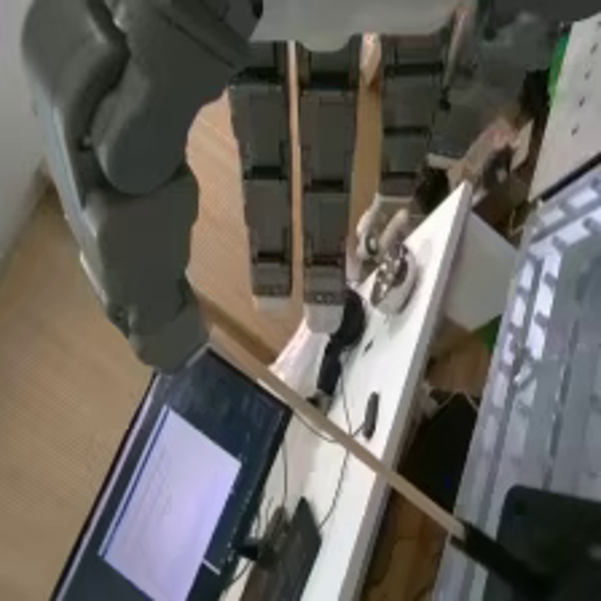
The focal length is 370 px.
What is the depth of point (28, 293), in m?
2.412
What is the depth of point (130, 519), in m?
0.820
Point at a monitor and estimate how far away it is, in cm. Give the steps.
Pixel: (175, 505)
Opposite edges: (112, 464), (251, 528)
Size in pixels = √((251 − 112)² + (528 − 464)²) = 153 px
Real size ≈ 33.8 cm
Distance = focal length × real size / size in pixels = 370 × 33.8 / 153 = 81.7 cm
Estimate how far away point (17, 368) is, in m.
2.319
